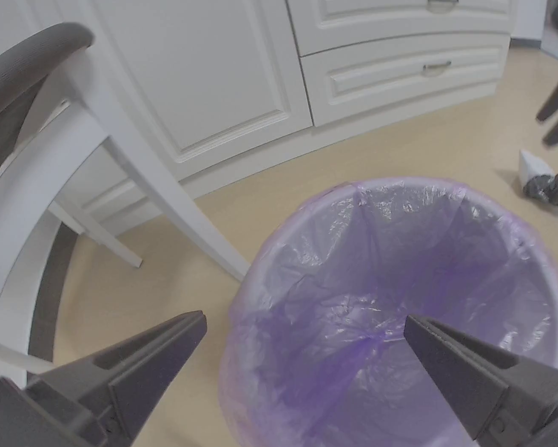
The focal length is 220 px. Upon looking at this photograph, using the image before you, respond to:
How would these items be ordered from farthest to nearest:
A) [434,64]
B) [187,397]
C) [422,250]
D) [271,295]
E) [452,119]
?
[452,119] > [434,64] > [187,397] > [422,250] > [271,295]

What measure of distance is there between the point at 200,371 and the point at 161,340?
37.7cm

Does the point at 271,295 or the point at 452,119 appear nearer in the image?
the point at 271,295

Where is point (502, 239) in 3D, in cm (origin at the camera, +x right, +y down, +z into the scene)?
(18.2, 1.7, 12.7)

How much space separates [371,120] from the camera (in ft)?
1.830

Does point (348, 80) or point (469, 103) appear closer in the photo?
point (348, 80)

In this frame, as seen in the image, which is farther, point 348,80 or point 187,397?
point 348,80

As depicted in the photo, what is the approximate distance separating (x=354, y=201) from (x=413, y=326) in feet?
0.403

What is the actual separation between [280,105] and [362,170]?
0.826 feet

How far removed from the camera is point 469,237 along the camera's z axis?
15.7 centimetres

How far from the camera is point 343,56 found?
0.396 meters

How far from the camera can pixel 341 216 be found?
18.5 cm

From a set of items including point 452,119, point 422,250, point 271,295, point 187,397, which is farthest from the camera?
point 452,119

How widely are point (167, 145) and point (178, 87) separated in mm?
141

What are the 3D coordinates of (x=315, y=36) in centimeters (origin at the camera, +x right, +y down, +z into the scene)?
(6.6, -38.1, 35.5)

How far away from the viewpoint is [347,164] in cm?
53.8

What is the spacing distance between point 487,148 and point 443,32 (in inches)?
13.39

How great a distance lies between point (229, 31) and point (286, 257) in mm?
426

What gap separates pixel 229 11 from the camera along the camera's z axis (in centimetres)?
29.6

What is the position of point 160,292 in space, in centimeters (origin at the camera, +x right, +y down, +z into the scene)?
(-27.9, 16.3, 48.0)

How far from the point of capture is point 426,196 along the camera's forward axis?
6.87 inches

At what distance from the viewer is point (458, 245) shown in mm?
168

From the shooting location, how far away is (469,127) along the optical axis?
48.3 cm
